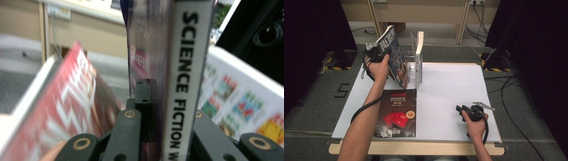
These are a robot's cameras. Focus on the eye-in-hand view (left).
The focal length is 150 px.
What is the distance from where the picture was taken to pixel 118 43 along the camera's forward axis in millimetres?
1435

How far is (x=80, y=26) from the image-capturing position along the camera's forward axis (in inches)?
50.66

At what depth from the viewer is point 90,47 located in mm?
1419

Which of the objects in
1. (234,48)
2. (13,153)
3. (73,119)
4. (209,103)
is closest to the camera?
(13,153)

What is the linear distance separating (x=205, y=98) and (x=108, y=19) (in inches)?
49.74

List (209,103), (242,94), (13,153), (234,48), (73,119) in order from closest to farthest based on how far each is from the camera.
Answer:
1. (13,153)
2. (73,119)
3. (242,94)
4. (209,103)
5. (234,48)

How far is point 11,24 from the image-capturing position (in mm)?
1193

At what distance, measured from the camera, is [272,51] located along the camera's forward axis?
1.05m

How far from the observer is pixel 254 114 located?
0.513 feet

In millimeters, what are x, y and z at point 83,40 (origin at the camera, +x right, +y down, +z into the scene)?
(-544, -378, 1368)

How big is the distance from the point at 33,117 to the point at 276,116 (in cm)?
20.5

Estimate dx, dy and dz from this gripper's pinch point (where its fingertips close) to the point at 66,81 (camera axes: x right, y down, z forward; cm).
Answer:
(-8.2, -0.7, 2.7)

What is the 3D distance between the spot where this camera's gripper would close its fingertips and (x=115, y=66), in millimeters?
2011

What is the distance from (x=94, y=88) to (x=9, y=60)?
71.93 inches

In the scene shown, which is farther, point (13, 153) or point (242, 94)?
point (242, 94)

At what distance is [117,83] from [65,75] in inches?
63.39

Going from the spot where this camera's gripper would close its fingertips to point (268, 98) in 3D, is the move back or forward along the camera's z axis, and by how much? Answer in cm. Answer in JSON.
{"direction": "forward", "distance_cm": 3.3}

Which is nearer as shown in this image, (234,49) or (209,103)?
(209,103)

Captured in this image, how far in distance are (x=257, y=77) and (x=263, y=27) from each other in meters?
1.25

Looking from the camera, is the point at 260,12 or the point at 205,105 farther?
the point at 260,12

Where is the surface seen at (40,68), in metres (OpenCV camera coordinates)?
(-1.058, -0.124, 1.509)

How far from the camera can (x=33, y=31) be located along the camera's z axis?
1.25 metres

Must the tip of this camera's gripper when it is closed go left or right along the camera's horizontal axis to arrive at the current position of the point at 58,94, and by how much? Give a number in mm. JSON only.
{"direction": "left", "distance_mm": 79}

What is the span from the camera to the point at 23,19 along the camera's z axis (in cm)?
118.4

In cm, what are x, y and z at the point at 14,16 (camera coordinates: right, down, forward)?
(-102.3, -51.6, 116.2)

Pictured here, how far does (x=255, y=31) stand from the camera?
43.90 inches
